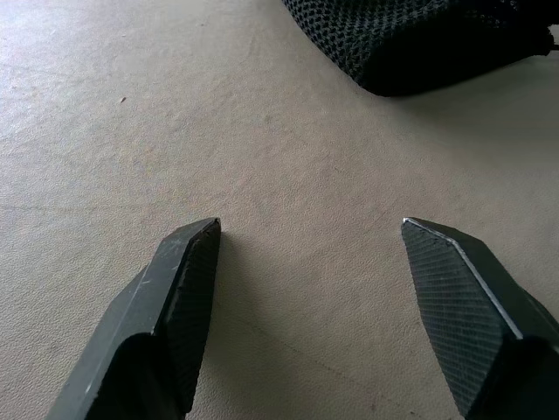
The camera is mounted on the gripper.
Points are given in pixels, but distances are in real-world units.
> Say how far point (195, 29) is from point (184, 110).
0.064 m
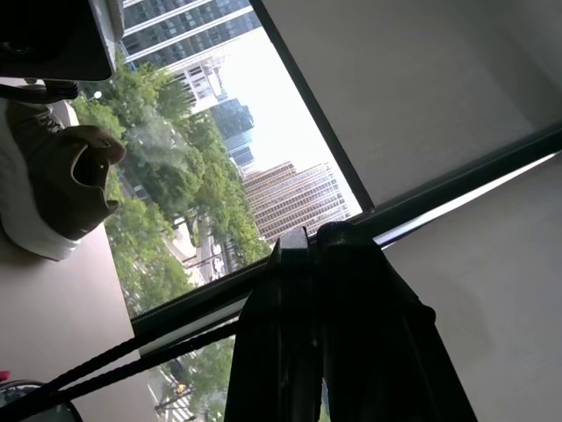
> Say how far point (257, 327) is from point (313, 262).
0.020 m
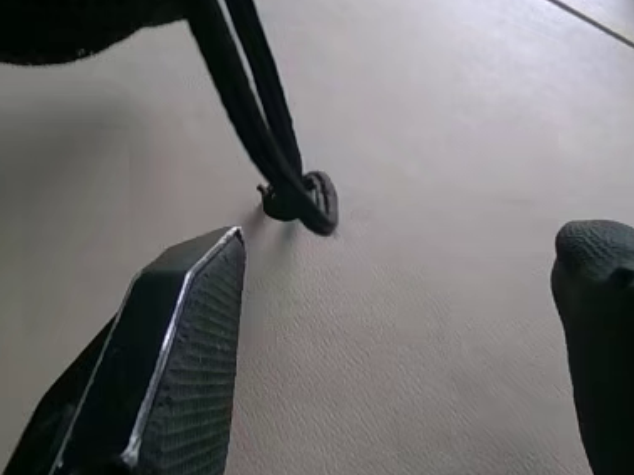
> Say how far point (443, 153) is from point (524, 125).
0.028 m
